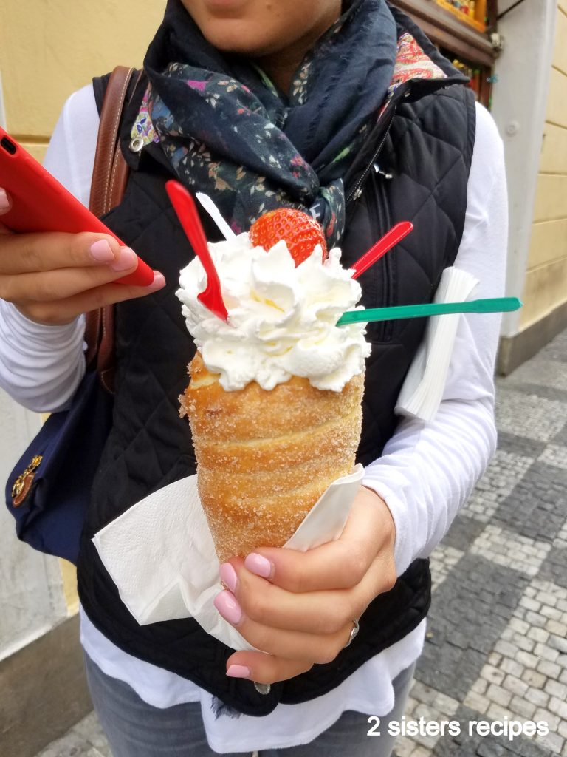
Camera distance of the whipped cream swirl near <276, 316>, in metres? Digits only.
0.439
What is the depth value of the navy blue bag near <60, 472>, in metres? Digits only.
0.616
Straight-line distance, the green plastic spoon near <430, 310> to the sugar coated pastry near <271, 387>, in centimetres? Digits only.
9.4
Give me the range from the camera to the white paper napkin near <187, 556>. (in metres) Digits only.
0.522
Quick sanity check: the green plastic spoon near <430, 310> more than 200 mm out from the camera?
Yes.
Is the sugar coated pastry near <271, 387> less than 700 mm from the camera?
Yes.
